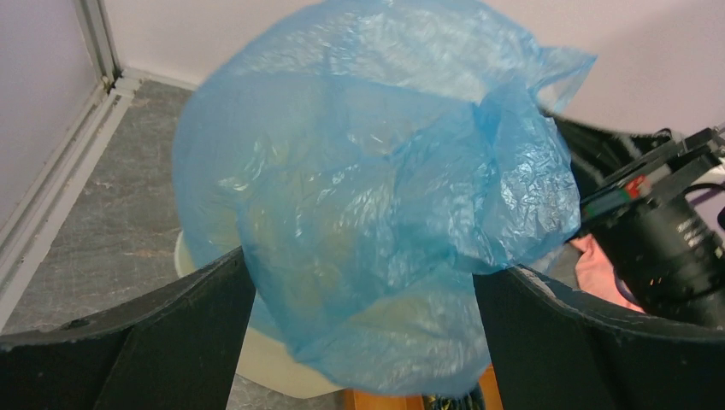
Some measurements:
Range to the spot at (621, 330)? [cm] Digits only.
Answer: 6.6
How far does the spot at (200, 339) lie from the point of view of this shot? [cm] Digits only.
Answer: 9.8
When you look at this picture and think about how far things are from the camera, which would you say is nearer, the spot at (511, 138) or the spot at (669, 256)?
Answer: spot at (511, 138)
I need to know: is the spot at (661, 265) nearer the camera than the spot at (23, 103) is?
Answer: yes
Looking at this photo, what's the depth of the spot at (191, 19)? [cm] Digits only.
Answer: 59.9
